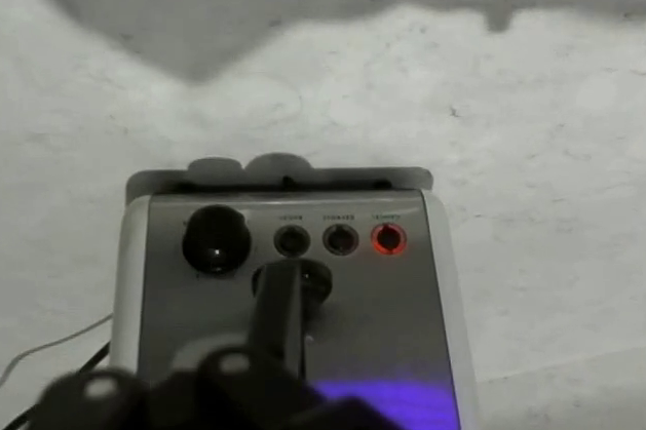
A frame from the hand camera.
- estimated width of the black knob seen at (217, 239) (m): 0.030
- viewer distance to the black lever seen at (316, 281) (m): 0.327
- camera depth of the black knob seen at (217, 239) (m): 0.325
